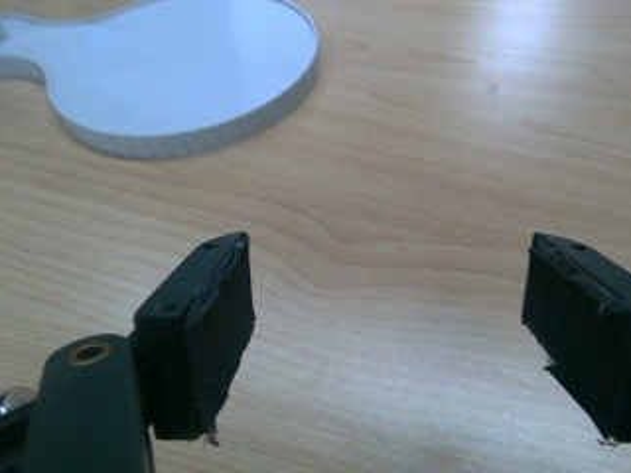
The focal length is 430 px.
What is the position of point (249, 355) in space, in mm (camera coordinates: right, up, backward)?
(-25, -46, -168)

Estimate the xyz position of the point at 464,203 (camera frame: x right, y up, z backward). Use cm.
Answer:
(7.2, 1.6, -20.1)

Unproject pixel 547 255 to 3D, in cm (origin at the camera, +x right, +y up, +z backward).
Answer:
(4.9, -0.4, -8.7)

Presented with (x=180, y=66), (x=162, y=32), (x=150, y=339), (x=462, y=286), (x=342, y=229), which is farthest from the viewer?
(x=162, y=32)

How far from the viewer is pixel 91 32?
0.308m

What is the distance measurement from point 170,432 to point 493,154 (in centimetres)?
20.1

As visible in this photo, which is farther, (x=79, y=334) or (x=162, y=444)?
(x=79, y=334)

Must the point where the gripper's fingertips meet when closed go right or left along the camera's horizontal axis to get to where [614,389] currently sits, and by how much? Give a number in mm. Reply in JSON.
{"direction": "right", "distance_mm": 32}

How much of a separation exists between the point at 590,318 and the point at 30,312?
0.676 ft

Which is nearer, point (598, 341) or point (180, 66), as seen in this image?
point (598, 341)

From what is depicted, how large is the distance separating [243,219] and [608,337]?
6.48 inches

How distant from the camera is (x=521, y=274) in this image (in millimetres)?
176

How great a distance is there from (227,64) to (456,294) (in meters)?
0.195

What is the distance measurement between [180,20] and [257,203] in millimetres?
178

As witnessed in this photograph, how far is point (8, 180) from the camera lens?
241 mm

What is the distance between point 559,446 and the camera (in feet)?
0.450

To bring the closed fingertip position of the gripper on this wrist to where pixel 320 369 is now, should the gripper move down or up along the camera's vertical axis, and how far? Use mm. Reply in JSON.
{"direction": "down", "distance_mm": 42}

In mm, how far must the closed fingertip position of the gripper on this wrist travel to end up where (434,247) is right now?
85

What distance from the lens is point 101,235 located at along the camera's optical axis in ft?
0.693

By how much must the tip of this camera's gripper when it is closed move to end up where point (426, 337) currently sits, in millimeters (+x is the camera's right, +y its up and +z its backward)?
(25, -31, -53)

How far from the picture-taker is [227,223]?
0.208 metres

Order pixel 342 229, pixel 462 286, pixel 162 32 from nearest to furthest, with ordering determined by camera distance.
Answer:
1. pixel 462 286
2. pixel 342 229
3. pixel 162 32

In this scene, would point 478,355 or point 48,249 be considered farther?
point 48,249

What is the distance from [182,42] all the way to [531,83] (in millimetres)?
224

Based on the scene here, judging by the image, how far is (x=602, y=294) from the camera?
7.1cm

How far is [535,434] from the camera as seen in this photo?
140 mm

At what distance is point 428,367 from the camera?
15.8 cm
